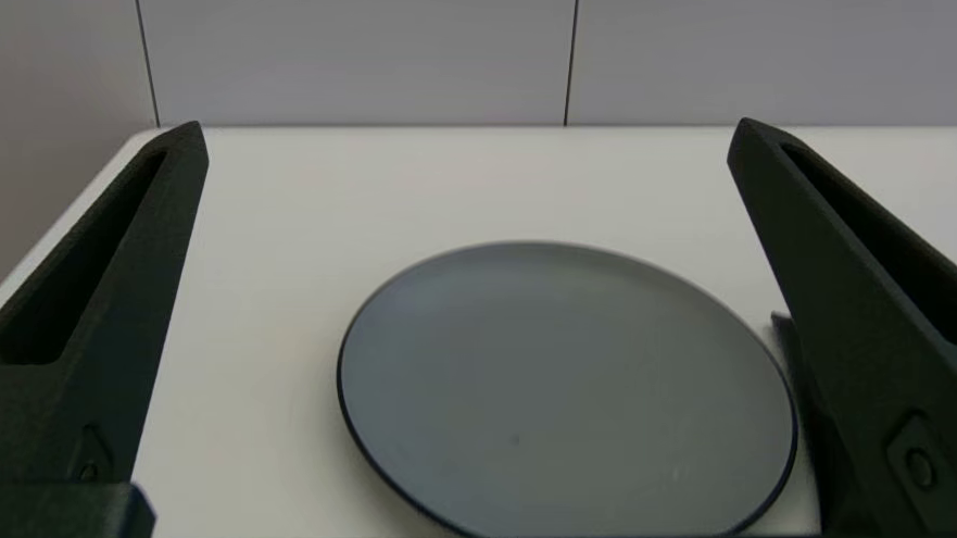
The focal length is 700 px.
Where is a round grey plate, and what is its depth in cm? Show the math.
Location: (567, 399)
Edge pixels: (339, 393), (785, 386)
Size in pixels = √((785 - 339)² + (393 - 386)²) = 446 px
True size ≈ 22.0 cm
Depth = focal length × true size / size in pixels = 700 × 22.0 / 446 = 34.5 cm
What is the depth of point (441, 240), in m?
0.508
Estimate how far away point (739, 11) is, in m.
0.644
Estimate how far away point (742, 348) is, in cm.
37.1
